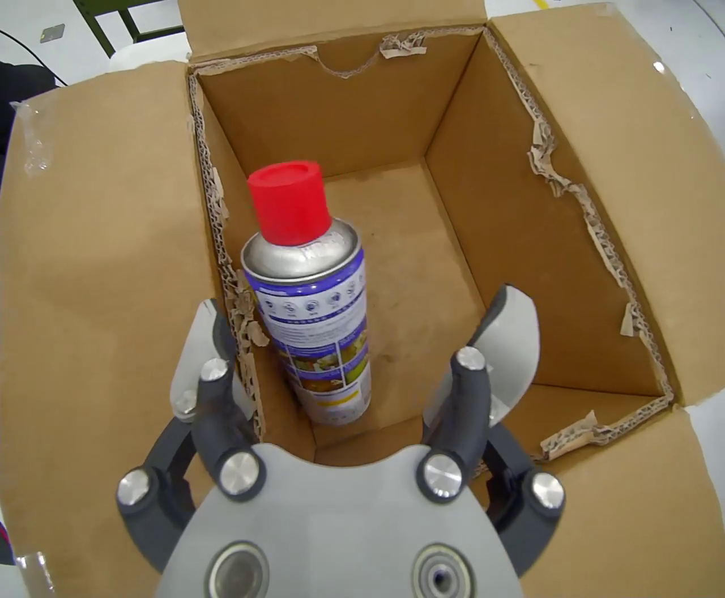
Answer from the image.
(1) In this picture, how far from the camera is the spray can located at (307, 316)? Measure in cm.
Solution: I'd estimate 12.4 cm.
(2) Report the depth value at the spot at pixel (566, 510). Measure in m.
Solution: I'd say 0.116 m.
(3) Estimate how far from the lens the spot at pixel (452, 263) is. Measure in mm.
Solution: About 311 mm.
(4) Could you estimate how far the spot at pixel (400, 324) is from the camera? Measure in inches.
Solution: Approximately 11.5 in.
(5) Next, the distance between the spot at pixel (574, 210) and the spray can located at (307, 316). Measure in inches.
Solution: Best guess: 7.4 in.
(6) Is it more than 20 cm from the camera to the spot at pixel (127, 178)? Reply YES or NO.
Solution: NO
